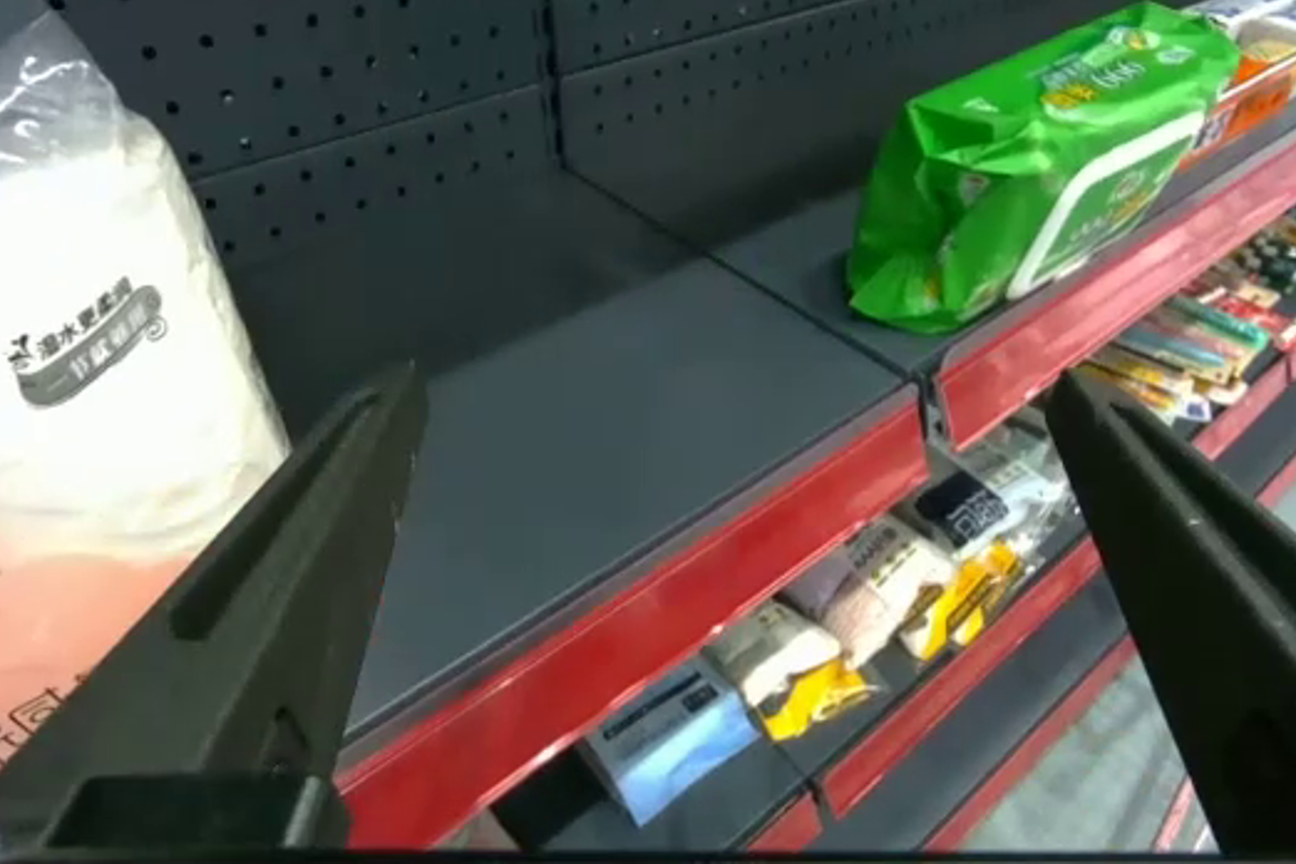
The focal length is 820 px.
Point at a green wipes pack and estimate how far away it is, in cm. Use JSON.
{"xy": [1026, 160], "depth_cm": 32.3}
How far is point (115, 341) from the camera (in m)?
0.205
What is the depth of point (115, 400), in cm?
21.1
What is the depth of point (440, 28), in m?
0.466
